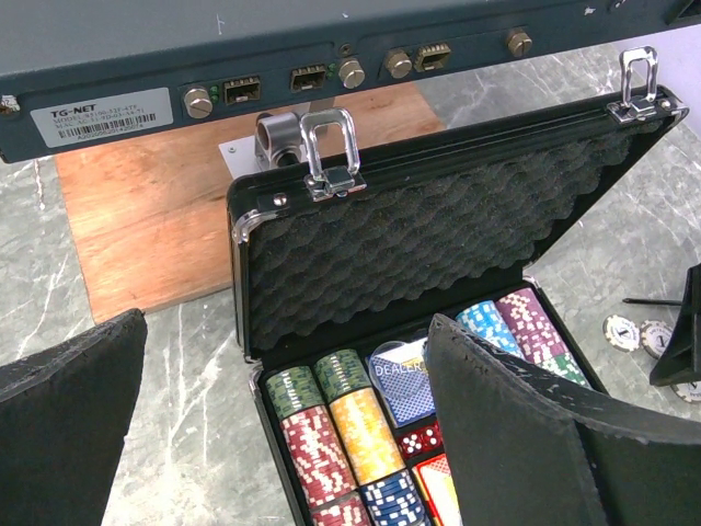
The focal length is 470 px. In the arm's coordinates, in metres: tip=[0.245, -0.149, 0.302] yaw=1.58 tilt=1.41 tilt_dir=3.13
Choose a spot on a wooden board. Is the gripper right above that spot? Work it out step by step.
Wooden board: pixel (144, 183)
Going straight down, the gripper lands at: (253, 457)
Error right in the image ~ -0.133 m
Error up in the image ~ 0.266 m
Image right, in the arm's axes = (cos(yaw), sin(yaw)) = (cos(1.58), sin(1.58)) = (-0.009, 1.000)
Image up, in the arm's axes = (-sin(yaw), cos(yaw)) = (-1.000, -0.009)
Move = error right * image right + error up * image up = -0.133 * (-0.009, 1.000) + 0.266 * (-1.000, -0.009) = (-0.265, -0.135) m
Goal = tip + move = (0.245, -0.149) + (-0.265, -0.135) = (-0.020, -0.284) m
Length of the move = sqrt((-0.265)**2 + (-0.135)**2) = 0.297 m
Lined up (within 0.02 m)? 0.297 >= 0.02, so no
